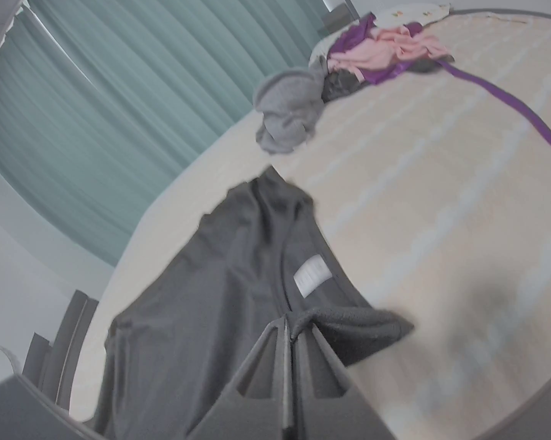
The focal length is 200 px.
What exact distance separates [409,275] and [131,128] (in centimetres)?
187.0

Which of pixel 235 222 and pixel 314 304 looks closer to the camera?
pixel 314 304

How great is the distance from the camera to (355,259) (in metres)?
0.151

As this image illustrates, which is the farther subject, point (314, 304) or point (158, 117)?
point (158, 117)

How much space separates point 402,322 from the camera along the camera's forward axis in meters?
0.099

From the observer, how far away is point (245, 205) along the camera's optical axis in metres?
0.259

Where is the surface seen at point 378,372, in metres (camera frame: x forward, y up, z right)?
(0.092, -0.093, 0.061)

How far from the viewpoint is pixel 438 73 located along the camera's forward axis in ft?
0.733

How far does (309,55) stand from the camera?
1229 millimetres

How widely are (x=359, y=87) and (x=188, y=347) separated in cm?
53.5

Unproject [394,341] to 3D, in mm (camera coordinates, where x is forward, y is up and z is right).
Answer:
(98, -75, 73)

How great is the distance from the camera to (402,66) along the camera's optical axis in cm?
29.0

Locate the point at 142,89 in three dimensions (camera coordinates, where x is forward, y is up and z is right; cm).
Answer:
(114.7, 95.9, -100.0)

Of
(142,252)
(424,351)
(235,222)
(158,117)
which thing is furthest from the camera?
(158,117)

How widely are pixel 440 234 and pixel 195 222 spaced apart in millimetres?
432

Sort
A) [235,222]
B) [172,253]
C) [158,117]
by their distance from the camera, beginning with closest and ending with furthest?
[235,222] < [172,253] < [158,117]

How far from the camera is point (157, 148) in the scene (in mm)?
1436

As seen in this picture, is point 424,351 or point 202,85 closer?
point 424,351

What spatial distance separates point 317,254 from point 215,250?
161mm

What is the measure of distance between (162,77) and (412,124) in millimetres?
1647

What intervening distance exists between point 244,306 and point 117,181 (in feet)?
6.473

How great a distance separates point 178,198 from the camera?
0.754m

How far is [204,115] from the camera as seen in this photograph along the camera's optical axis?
54.05 inches
